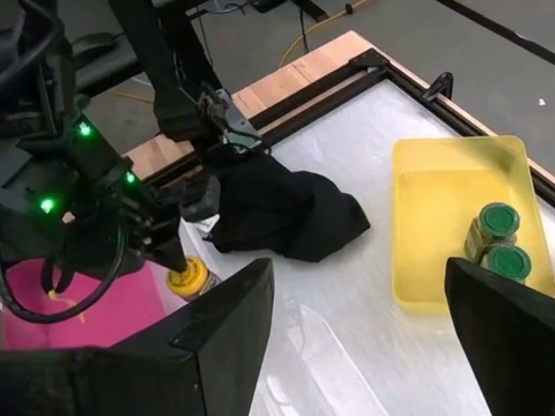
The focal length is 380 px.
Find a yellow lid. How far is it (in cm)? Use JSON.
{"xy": [186, 282], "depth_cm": 44.5}
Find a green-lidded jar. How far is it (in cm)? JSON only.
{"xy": [508, 261], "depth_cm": 39.7}
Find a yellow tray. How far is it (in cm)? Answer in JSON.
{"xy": [456, 173], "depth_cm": 59.7}
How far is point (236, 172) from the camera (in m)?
0.60
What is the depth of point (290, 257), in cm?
54.2
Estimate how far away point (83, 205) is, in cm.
31.3
